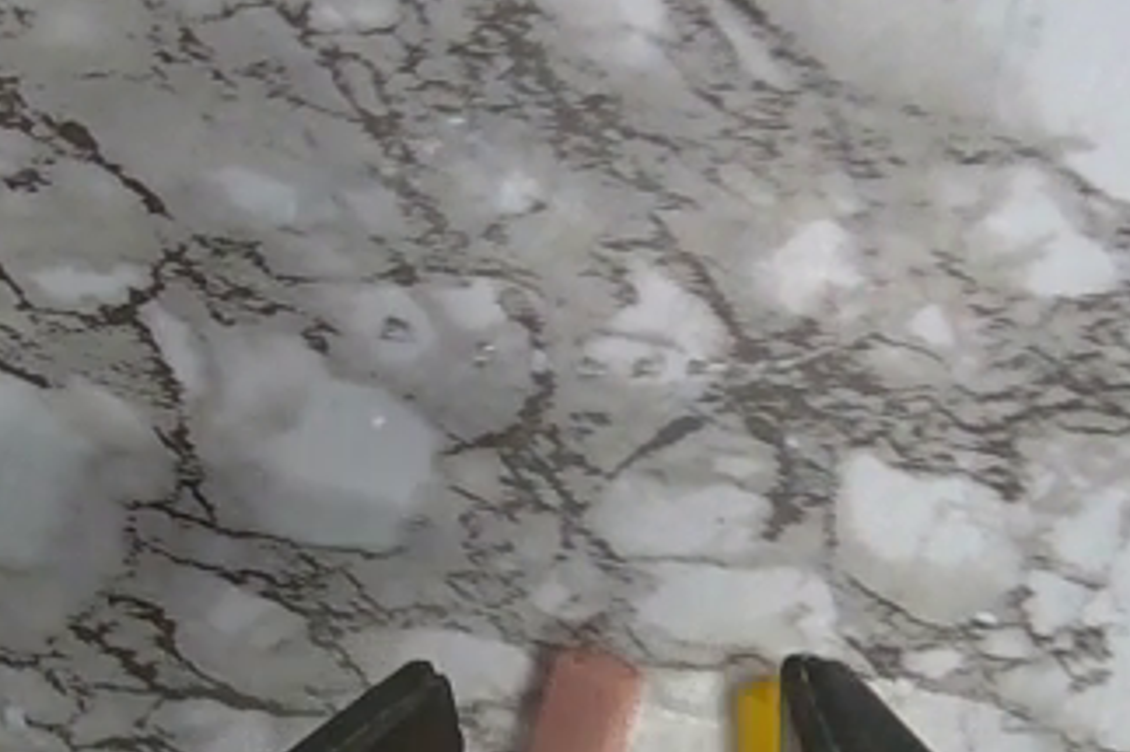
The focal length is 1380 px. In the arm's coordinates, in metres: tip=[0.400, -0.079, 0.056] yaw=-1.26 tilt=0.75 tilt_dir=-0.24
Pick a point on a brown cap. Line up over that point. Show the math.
Brown cap: at (585, 711)
Going straight down, the gripper lands at: (498, 594)
Offset right in the picture ≈ 0.009 m
Offset up in the picture ≈ -0.015 m
Picture right, in the arm's axes = (cos(yaw), sin(yaw)) = (cos(-1.26), sin(-1.26)) = (0.306, -0.952)
Picture up, in the arm's axes = (-sin(yaw), cos(yaw)) = (0.952, 0.306)
Move = offset right × picture right + offset up × picture up = 0.009 × (0.306, -0.952) + (-0.015) × (0.952, 0.306) = (-0.012, -0.013) m
Goal = tip + move = (0.400, -0.079) + (-0.012, -0.013) = (0.388, -0.092) m
Length of the move = √((-0.012)² + (-0.013)²) = 0.018 m
Lined up before moving (within 0.02 m)? 0.018 < 0.02, so yes
